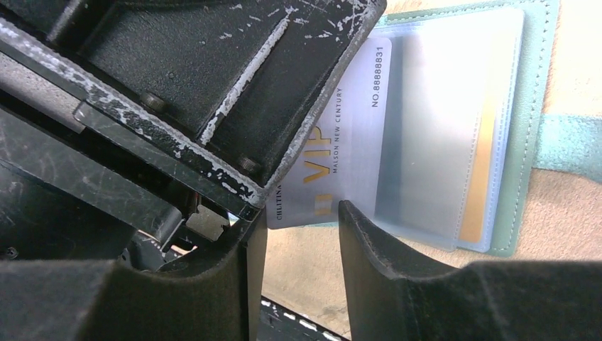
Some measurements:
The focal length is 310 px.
**Question:** Looking at this photo, what's the depth of the silver VIP card at x=348, y=135?
(A) 212 millimeters
(B) 137 millimeters
**Answer:** B

**Question:** Which object, the point at x=480, y=73 or the point at x=291, y=58, has more distance to the camera?
(A) the point at x=291, y=58
(B) the point at x=480, y=73
**Answer:** B

**Question:** whats closer to the camera the point at x=201, y=154 or the point at x=486, y=175
(A) the point at x=486, y=175
(B) the point at x=201, y=154
**Answer:** B

**Question:** How far back from the lens is the card holder at x=536, y=106?
(A) 214 millimeters
(B) 114 millimeters
(C) 61 millimeters
(D) 401 millimeters
**Answer:** B

**Question:** Can you tell how far the gold card at x=483, y=156 is from the camera?
(A) 281 millimeters
(B) 58 millimeters
(C) 128 millimeters
**Answer:** C

**Question:** How far from the camera would you say the point at x=273, y=32 is?
(A) 345 millimeters
(B) 91 millimeters
(C) 46 millimeters
(D) 177 millimeters
**Answer:** B

**Question:** camera distance: the point at x=287, y=196 less than the point at x=30, y=93?
(A) Yes
(B) No
**Answer:** B

**Question:** Please determine how far apart the gold card at x=483, y=156 and the card holder at x=536, y=106 are.
(A) 26 millimeters
(B) 15 millimeters
**Answer:** A

